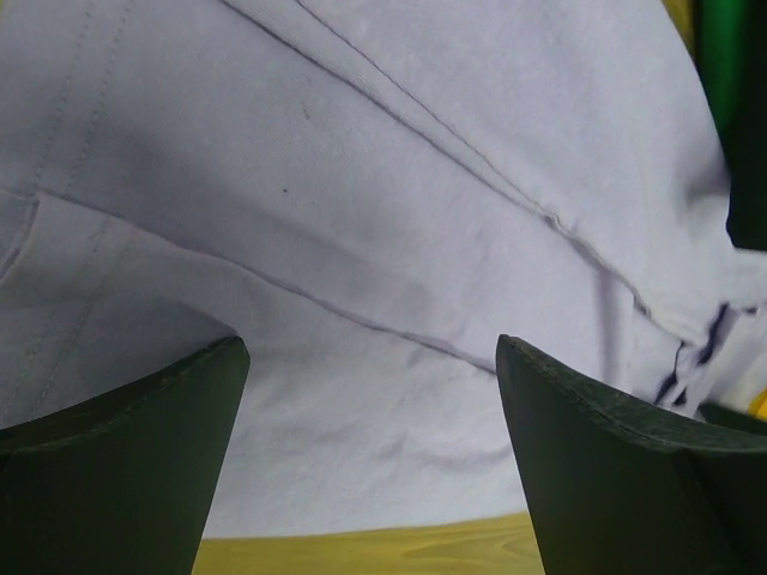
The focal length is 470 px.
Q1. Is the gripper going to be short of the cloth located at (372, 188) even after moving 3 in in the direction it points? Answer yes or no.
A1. no

